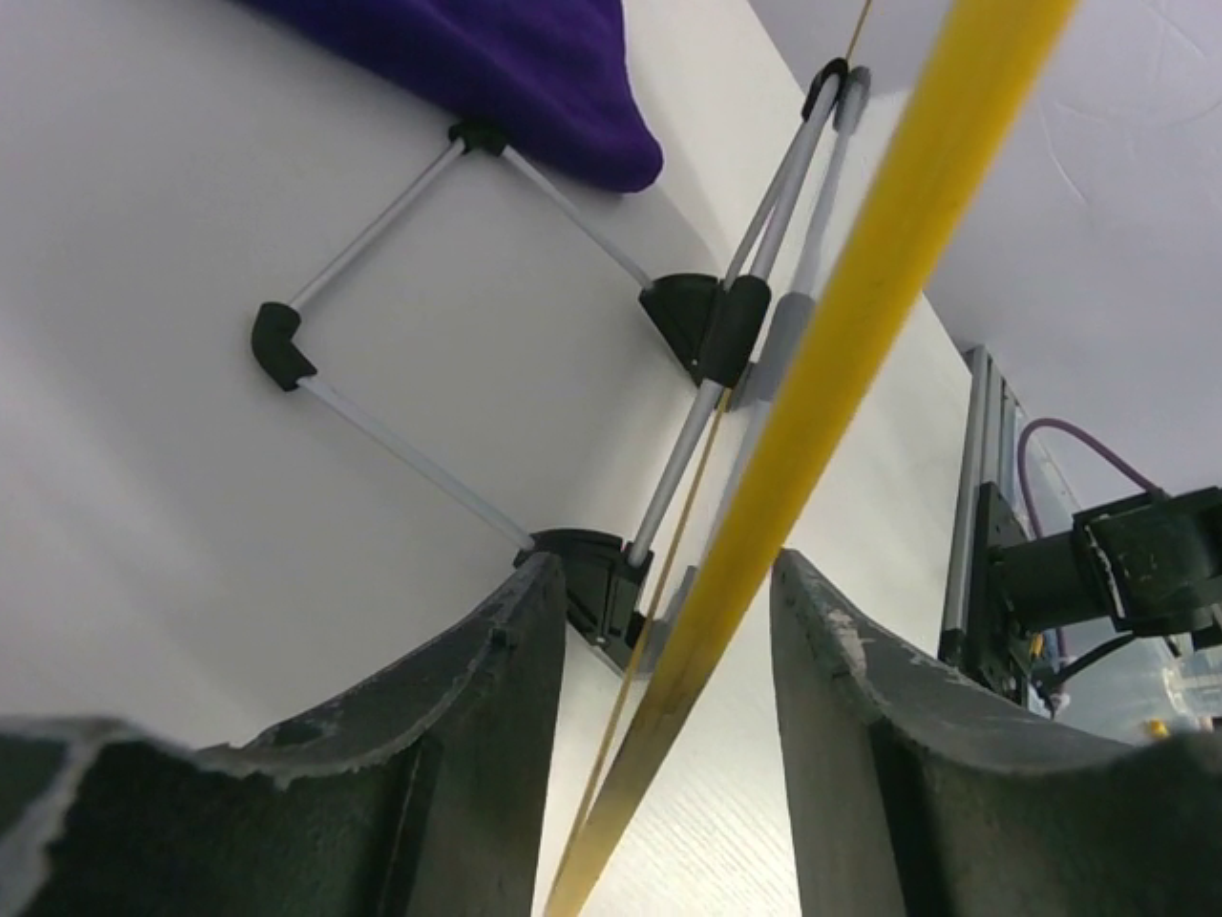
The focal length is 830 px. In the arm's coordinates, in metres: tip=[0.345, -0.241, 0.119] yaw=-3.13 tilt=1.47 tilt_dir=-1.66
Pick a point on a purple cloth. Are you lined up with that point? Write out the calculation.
Purple cloth: at (512, 62)
Spot straight below the gripper: (368, 691)
Gap right in the picture ~ -0.002 m
Gap up in the picture ~ 0.244 m
Picture right, in the arm's axes = (cos(yaw), sin(yaw)) = (cos(-3.13), sin(-3.13)) = (-1.000, -0.012)
Picture up, in the arm's axes = (-sin(yaw), cos(yaw)) = (0.012, -1.000)
Move = gap right * picture right + gap up * picture up = -0.002 * (-1.000, -0.012) + 0.244 * (0.012, -1.000) = (0.005, -0.244) m
Target = tip + move = (0.345, -0.241) + (0.005, -0.244) = (0.350, -0.485) m
Length of the move = sqrt(0.005**2 + (-0.244)**2) = 0.244 m
Lined up (within 0.02 m)? 0.244 >= 0.02, so no
